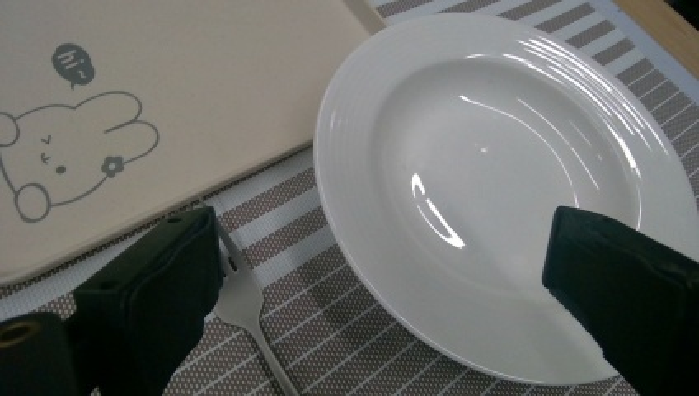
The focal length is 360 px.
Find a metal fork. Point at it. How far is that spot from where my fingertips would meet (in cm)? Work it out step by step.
Where the fingertips would meet: pixel (377, 218), depth ≈ 11.2 cm
Metal fork: pixel (239, 304), depth ≈ 17.0 cm
Ahead = object depth - fingertip depth = 17.0 - 11.2 = 5.8 cm
Right of the fingertips ≈ -6.0 cm
Down from the fingertips ≈ 4.4 cm
Straight-line distance = sqrt(ahead^2 + right^2 + down^2) = sqrt(5.8^2 + (-6.0)^2 + 4.4^2) = 9.4 cm
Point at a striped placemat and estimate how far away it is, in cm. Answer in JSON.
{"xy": [350, 353], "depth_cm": 17.0}
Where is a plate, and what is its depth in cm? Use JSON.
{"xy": [482, 129], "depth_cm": 22.8}
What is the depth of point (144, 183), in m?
0.186
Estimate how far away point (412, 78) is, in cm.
21.3
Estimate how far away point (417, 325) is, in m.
0.149
